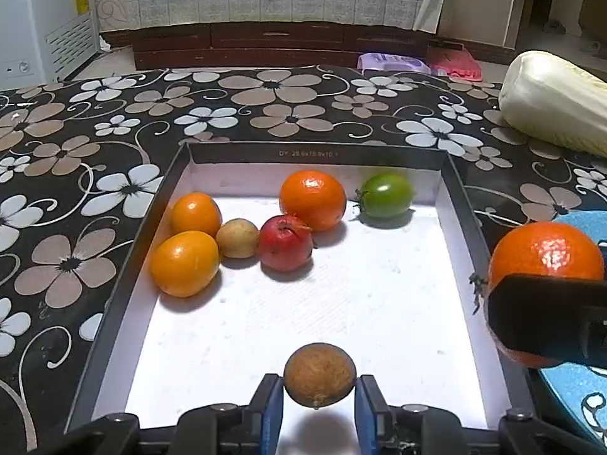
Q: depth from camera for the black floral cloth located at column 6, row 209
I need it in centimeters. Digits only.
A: 30.4
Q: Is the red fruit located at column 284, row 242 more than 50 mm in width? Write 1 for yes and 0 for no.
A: 0
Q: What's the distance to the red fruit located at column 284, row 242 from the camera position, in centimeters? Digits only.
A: 24.7
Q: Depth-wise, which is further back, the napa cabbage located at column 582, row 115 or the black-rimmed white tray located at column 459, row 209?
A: napa cabbage
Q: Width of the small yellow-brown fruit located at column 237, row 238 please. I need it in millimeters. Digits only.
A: 24
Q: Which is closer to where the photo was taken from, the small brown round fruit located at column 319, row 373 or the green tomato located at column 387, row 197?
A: small brown round fruit
